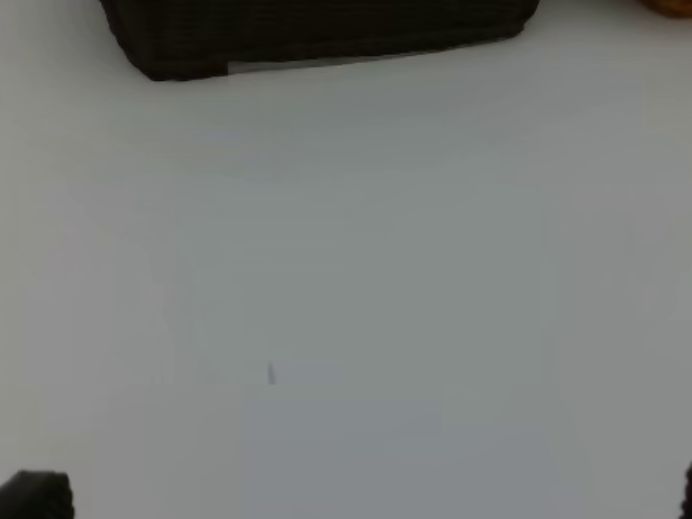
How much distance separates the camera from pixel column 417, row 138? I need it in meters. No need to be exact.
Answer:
0.52 m
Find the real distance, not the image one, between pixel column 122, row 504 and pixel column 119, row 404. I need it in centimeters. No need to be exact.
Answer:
5 cm
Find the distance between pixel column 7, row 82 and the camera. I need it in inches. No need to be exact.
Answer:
21 in
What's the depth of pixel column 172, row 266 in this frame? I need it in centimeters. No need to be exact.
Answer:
46 cm
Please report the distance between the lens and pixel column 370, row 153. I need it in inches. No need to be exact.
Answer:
20 in
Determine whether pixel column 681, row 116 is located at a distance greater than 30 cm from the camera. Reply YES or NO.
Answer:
YES
